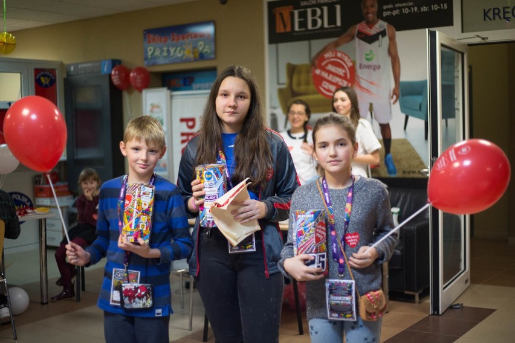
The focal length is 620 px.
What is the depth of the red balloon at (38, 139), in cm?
246.5
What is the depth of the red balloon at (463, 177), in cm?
193.4
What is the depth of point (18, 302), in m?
4.719
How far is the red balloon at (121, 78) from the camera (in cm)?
772.3
